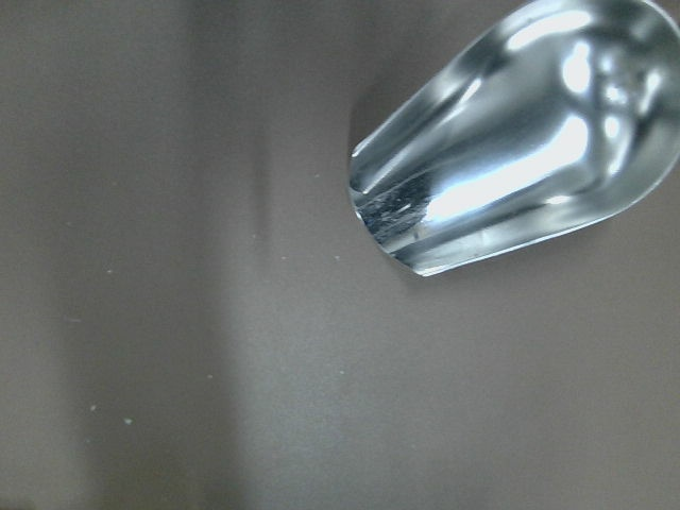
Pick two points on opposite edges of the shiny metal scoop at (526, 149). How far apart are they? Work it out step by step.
Real size ≈ 9.4 cm
Endpoints: (487, 32), (555, 235)
Size in pixels = √((555 - 487)² + (235 - 32)²) = 214 px
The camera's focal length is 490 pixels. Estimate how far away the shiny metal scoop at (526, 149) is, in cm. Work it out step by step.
Distance = focal length × real size / size in pixels = 490 × 9.4 / 214 = 21.5 cm
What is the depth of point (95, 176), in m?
0.24
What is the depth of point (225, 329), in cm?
25.5
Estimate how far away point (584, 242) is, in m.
0.25
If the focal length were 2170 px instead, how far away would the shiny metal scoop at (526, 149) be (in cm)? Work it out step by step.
Distance = focal length × real size / size in pixels = 2170 × 9.4 / 214 = 95.3 cm
